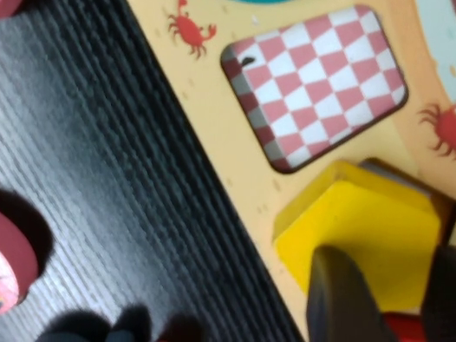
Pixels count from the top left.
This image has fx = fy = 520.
> Width of the checkered hollow located at <320, 82> please. Report lengths in meters. Format: JSON
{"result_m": 0.033}
> What's the camera's distance to the checkered hollow located at <320, 82> in meters? Format: JSON
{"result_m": 0.117}
